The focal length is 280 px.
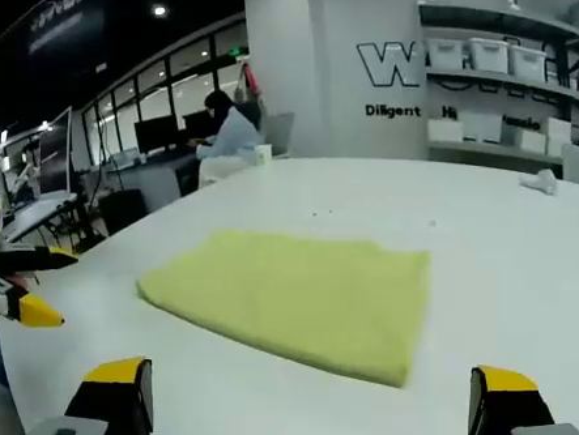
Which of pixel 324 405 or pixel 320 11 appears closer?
pixel 324 405

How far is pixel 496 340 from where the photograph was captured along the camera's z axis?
19.4 centimetres

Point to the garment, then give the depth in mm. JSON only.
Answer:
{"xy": [294, 297], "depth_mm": 307}

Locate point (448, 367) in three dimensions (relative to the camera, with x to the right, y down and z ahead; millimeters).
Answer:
(137, 128, 184)

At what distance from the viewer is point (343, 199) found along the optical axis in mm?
615

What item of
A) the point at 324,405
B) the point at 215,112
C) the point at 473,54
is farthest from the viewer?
the point at 215,112

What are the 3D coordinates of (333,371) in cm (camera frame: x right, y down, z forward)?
(3.7, 13.1, 20.8)

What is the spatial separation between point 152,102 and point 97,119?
6.512 ft

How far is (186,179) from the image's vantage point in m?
2.210

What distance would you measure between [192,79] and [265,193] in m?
3.973

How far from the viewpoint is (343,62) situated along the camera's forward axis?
7.783 ft

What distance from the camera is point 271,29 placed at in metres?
2.298

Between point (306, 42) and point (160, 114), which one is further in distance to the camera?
point (160, 114)

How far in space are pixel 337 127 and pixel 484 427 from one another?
2809mm

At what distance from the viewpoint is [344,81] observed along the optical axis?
244.7 cm

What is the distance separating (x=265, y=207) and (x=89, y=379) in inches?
22.08

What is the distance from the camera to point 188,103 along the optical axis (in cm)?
395.7

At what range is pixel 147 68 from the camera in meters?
4.040
